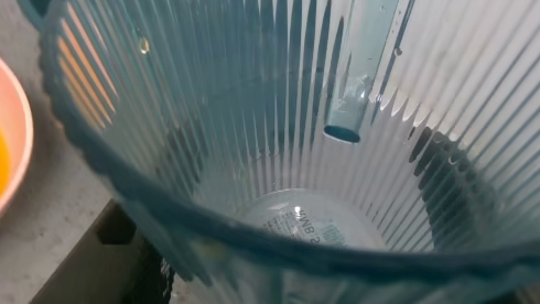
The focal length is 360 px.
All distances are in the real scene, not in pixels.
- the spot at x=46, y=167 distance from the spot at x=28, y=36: 11.9 cm
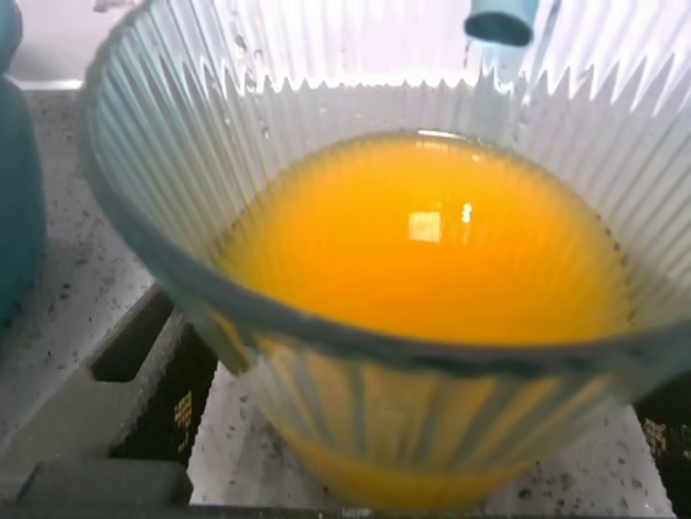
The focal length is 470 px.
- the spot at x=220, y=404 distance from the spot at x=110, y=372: 6.3 cm
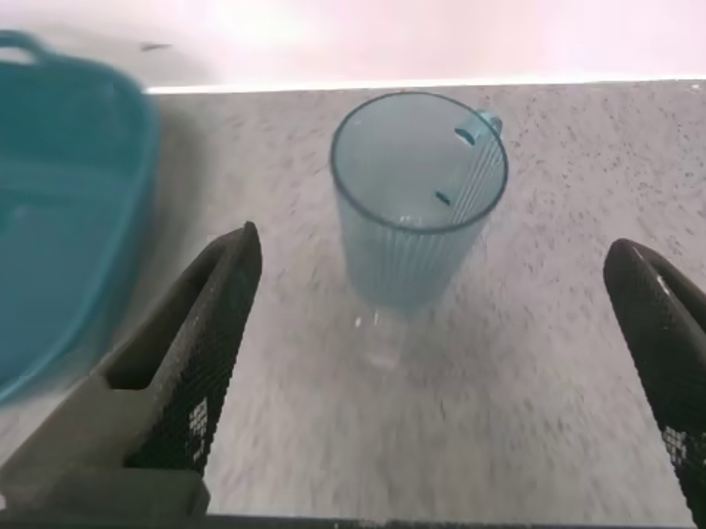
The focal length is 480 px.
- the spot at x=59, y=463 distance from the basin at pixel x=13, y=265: 30.5 cm
